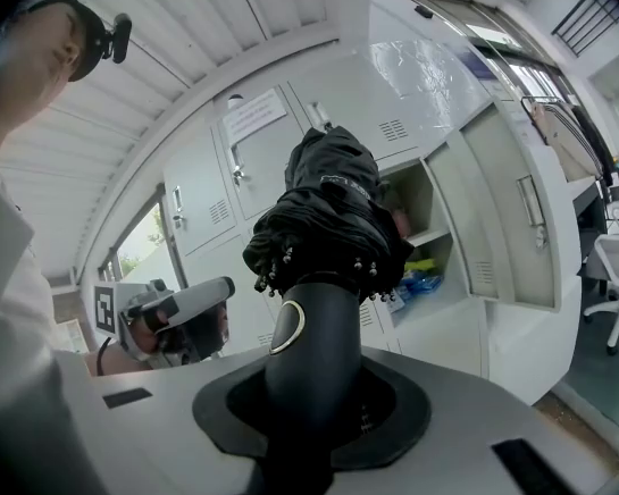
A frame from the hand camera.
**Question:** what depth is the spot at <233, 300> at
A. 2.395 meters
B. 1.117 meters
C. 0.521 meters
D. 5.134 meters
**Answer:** C

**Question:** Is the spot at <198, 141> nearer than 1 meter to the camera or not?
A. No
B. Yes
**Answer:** B

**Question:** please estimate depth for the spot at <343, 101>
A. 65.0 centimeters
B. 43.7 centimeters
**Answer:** B

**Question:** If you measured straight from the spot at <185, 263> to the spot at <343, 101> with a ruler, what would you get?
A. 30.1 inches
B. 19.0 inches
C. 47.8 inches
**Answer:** A

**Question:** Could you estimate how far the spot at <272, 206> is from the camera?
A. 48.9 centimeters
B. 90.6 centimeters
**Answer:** A

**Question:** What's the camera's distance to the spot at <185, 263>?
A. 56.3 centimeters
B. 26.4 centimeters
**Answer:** A

